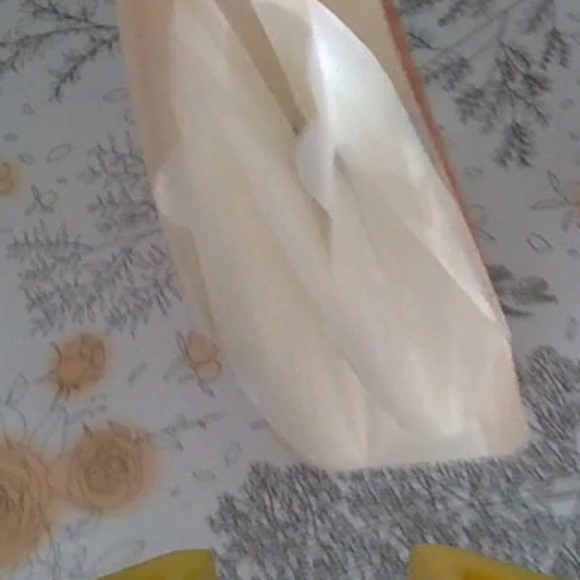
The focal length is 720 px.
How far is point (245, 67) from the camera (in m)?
0.141
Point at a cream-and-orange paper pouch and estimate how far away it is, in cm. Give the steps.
Location: (324, 251)
Edges: (160, 212), (429, 117)
Span in pixels = √((429 - 160)² + (212 - 117)²) = 285 px
Physical span ≈ 5.9 cm
Depth = focal length × physical span / span in pixels = 720 × 5.9 / 285 = 14.9 cm
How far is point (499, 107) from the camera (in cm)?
26.2
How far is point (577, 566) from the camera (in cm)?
22.6
